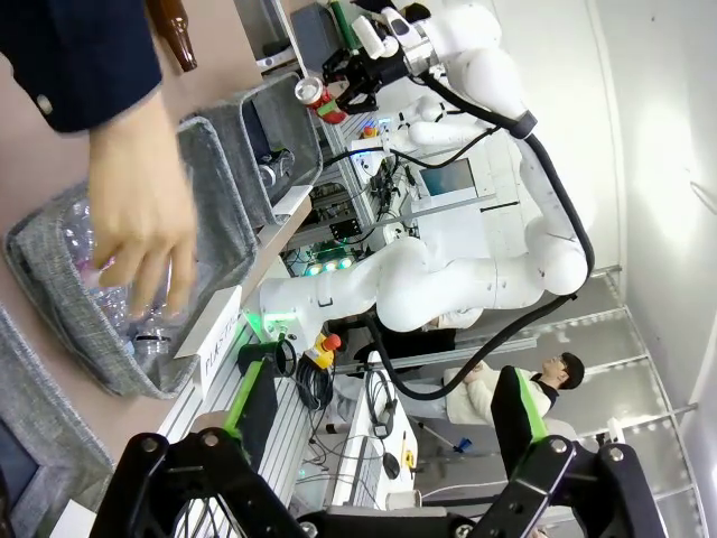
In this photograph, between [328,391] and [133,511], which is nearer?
[133,511]

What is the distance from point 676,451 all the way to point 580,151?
269.4cm

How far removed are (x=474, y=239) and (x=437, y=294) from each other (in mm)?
1148

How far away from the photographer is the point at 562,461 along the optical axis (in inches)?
3.37

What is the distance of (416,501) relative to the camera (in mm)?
1184

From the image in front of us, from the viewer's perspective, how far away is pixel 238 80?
0.75m

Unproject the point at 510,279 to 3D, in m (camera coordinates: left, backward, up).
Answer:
(-0.290, -0.739, -0.009)

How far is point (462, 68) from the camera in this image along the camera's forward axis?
23.39 inches

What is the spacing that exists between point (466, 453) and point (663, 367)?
204.4cm

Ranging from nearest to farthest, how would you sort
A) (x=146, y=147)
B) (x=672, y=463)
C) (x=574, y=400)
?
(x=146, y=147) < (x=672, y=463) < (x=574, y=400)

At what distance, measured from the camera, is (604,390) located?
3001mm

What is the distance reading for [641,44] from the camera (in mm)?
2151

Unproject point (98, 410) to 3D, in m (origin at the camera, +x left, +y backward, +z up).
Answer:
(0.284, -0.362, -0.148)

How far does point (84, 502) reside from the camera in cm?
25.9

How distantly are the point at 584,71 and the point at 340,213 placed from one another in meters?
2.47

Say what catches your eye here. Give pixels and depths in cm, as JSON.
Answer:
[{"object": "wall", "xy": [673, 168], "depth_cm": 229.1}]

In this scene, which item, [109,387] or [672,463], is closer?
[109,387]

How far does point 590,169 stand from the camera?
314.8 centimetres
